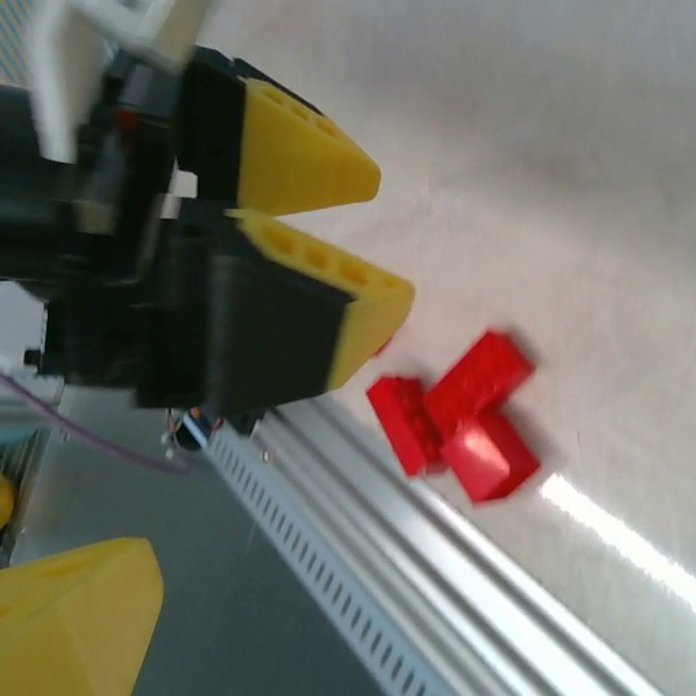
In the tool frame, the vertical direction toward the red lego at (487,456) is down.
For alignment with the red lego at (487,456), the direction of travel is right.
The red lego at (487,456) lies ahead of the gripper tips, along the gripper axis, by 6.9 in.
